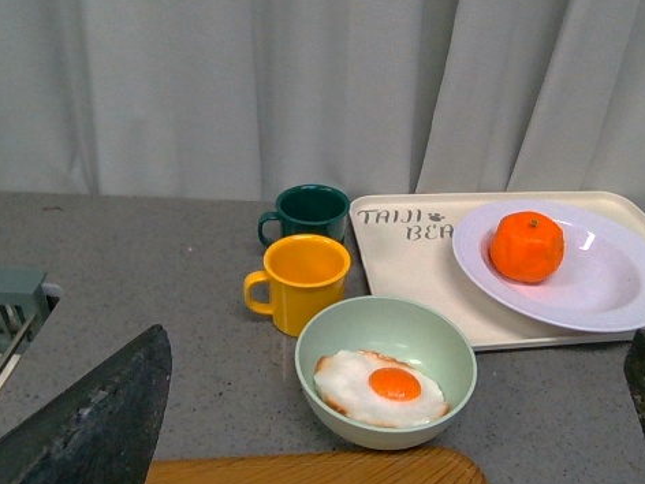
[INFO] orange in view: yes
